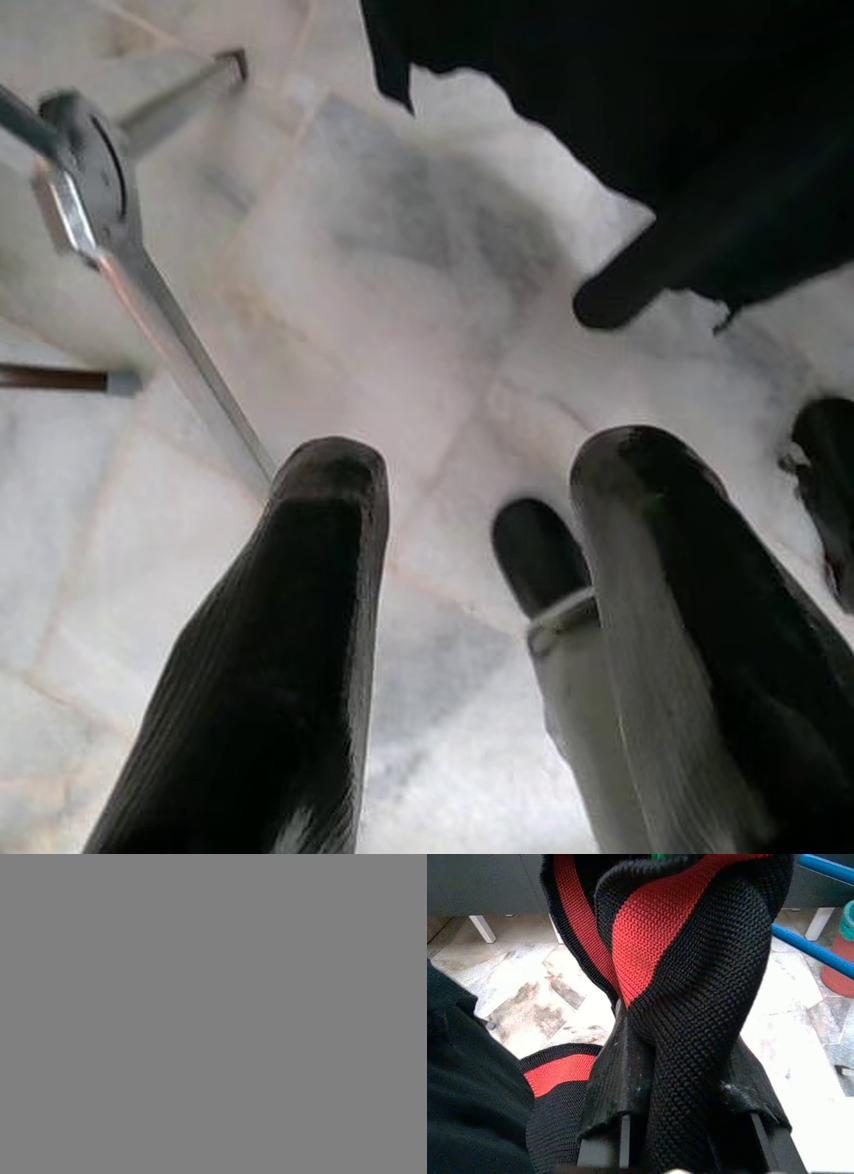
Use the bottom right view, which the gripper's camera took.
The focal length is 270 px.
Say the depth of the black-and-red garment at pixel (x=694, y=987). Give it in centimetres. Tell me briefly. The distance between the lens and the black-and-red garment at pixel (x=694, y=987) is 5.5 cm.
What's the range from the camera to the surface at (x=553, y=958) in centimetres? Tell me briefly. Measured from the camera, the surface at (x=553, y=958) is 126.6 cm away.
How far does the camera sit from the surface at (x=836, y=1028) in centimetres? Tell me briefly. The range from the camera to the surface at (x=836, y=1028) is 84.2 cm.
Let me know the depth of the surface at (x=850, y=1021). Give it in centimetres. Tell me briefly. Seen from the camera, the surface at (x=850, y=1021) lies at a depth of 84.8 cm.
